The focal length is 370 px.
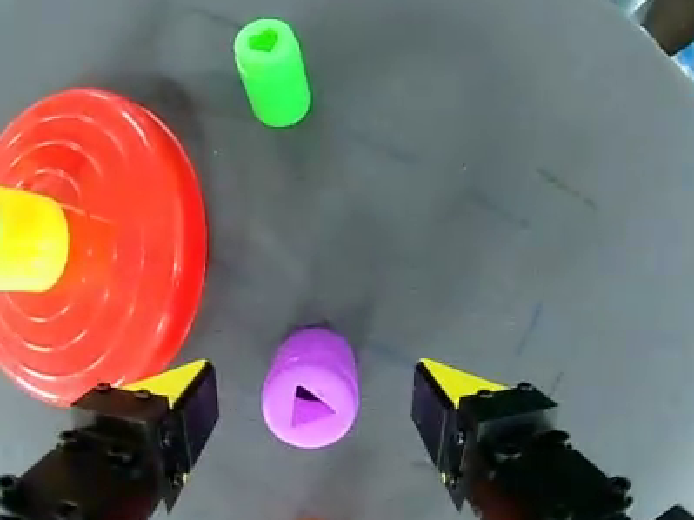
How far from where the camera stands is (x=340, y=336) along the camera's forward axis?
160mm

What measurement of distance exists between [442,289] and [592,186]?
105mm

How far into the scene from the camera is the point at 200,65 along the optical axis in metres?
0.161

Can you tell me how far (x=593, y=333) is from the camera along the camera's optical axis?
16.4 cm

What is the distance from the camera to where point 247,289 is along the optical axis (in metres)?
0.160

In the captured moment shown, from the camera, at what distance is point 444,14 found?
0.547 ft

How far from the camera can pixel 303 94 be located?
148mm

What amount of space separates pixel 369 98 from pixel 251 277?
10.1 centimetres

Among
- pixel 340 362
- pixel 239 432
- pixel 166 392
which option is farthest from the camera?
pixel 239 432

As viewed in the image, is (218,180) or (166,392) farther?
(218,180)

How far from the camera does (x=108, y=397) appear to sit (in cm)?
7.1

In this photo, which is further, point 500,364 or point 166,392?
point 500,364

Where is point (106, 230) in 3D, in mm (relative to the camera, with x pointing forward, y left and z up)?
(135, 104, 11)

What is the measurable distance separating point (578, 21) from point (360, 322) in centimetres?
23.7

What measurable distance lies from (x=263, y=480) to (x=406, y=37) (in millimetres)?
238

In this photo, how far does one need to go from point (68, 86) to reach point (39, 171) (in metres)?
0.069

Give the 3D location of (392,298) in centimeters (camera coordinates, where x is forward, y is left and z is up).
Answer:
(16.2, -2.0, -1.7)

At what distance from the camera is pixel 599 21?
171mm

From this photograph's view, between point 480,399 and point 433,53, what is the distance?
0.165 m

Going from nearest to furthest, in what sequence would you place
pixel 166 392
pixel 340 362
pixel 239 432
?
pixel 166 392
pixel 340 362
pixel 239 432

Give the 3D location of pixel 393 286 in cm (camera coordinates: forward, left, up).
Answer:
(16.2, -2.1, -1.2)

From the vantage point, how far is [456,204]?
0.538 feet

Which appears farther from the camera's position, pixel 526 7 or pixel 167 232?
pixel 526 7
